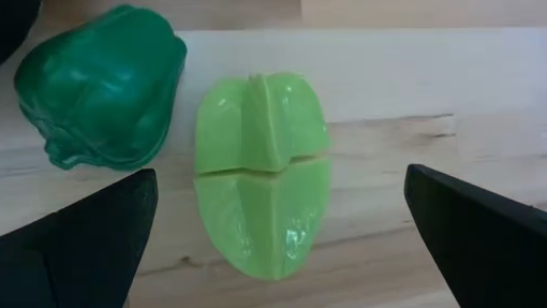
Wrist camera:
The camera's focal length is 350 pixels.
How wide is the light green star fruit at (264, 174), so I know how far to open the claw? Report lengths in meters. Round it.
0.05 m
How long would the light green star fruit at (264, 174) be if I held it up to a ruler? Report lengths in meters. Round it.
0.07 m
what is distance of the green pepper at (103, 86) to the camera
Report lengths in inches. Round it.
4 in
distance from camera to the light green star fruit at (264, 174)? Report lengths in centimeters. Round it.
12 cm
